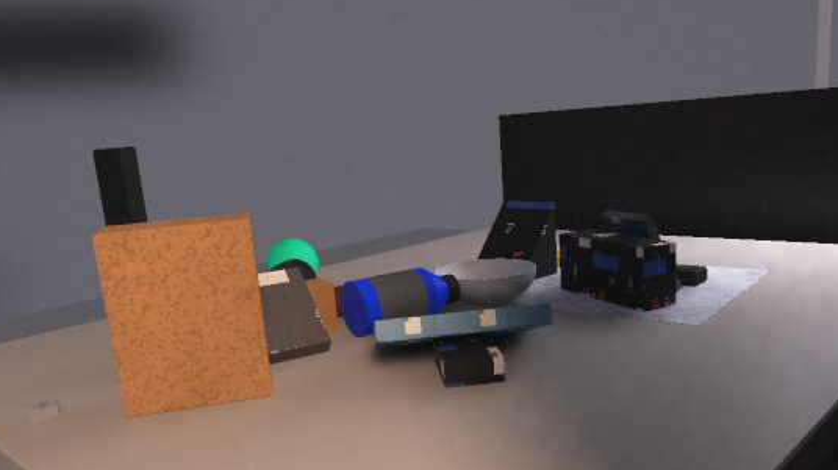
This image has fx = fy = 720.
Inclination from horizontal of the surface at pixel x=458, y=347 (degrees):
0
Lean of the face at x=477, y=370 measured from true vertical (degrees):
0
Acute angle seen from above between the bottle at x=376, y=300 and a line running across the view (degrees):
32
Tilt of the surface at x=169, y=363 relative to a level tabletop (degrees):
90
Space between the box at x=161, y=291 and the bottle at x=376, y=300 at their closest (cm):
10.6
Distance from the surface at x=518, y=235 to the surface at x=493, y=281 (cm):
18.1
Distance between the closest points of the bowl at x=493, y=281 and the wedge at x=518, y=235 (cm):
3.2
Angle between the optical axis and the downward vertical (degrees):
82
